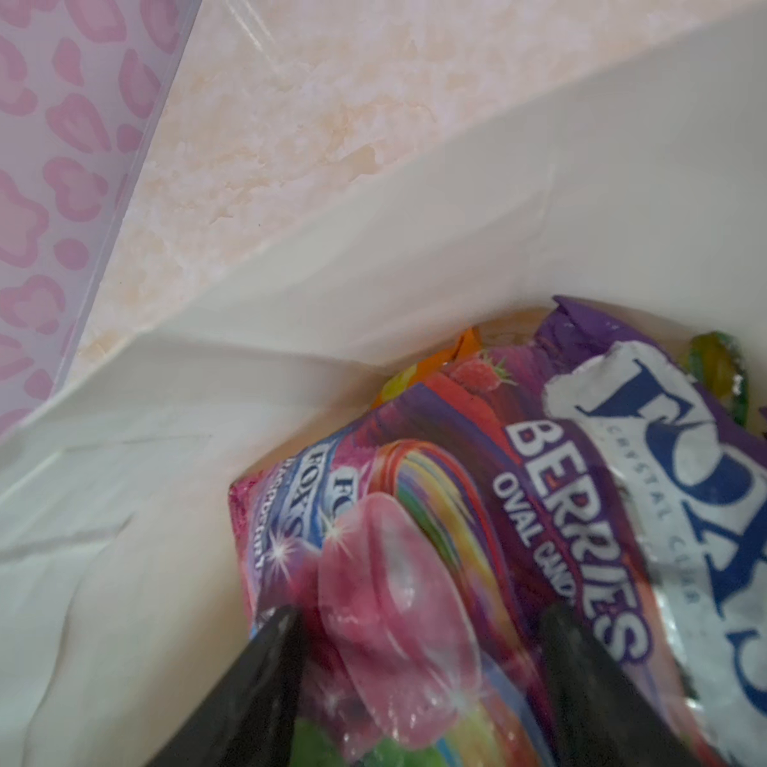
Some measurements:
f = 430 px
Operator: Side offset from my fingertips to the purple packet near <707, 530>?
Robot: 57 mm to the right, approximately.
